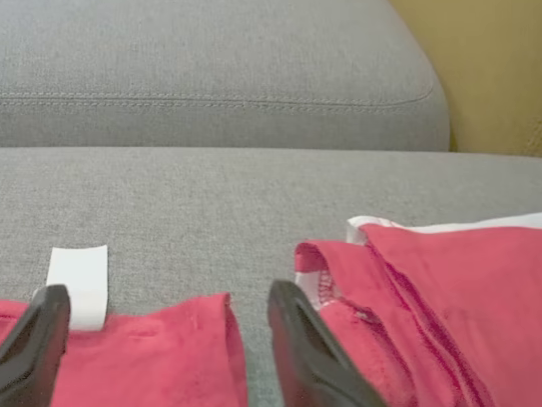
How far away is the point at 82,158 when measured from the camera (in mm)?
291

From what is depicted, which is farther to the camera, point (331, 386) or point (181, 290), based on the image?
point (181, 290)

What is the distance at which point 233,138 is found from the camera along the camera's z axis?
17.22 inches

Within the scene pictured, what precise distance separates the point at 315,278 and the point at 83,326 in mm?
92

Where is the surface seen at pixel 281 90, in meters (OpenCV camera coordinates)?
(0.007, -0.096, 0.446)

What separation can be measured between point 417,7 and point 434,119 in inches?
7.99

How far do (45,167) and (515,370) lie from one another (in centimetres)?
24.5

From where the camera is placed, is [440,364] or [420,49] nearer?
[440,364]

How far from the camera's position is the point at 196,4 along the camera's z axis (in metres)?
0.503

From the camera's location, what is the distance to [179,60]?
1.445 ft

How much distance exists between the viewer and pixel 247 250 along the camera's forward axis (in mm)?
228

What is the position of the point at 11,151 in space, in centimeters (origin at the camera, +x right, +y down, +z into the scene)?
(-16.3, -3.5, 29.1)

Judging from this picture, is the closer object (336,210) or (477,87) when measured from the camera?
(336,210)

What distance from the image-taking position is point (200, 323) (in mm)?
173

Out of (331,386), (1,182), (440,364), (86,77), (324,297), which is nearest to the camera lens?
(331,386)

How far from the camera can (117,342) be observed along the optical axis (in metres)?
0.170

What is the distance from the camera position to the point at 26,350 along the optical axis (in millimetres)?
80

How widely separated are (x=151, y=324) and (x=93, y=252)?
5.3 centimetres

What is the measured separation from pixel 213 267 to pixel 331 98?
27.7 cm

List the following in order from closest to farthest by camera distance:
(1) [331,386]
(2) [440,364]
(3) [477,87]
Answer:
(1) [331,386] < (2) [440,364] < (3) [477,87]

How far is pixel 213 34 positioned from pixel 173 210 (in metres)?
0.272

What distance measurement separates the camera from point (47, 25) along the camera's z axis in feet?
1.469

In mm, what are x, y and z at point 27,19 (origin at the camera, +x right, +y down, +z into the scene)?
(-231, -178, 452)
